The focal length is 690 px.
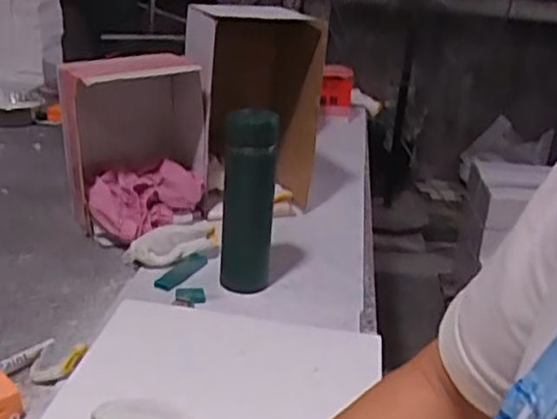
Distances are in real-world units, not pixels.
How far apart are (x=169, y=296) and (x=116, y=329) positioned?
4.44 inches

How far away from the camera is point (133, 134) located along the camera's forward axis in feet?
3.732

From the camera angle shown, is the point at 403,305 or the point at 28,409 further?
the point at 403,305

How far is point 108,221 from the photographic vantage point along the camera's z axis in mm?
973

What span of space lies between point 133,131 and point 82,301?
37.8 centimetres

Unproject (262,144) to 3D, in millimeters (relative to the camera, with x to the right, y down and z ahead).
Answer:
(-19, -77, 810)

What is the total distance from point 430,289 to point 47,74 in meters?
1.328

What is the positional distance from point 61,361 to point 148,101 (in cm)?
46.4

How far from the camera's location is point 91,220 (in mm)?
994

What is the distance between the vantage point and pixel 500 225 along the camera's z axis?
1958mm

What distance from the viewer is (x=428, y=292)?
220.6cm

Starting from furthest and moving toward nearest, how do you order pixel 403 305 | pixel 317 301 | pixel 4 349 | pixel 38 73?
1. pixel 403 305
2. pixel 38 73
3. pixel 317 301
4. pixel 4 349

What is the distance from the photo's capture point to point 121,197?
3.293 feet

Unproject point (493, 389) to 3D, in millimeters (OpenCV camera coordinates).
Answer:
(105, 88, 341)

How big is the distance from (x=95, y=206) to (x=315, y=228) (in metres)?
0.338

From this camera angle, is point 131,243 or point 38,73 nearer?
point 131,243

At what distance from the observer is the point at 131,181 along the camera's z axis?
1005 mm

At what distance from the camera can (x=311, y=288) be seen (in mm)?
901

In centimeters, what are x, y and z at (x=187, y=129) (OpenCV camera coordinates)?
(-16.2, -14.2, 121.6)

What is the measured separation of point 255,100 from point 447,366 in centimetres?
81.8

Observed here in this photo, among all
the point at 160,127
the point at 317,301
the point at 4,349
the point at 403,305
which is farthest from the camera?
the point at 403,305

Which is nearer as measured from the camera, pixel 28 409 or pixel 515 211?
pixel 28 409

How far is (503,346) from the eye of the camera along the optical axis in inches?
13.06
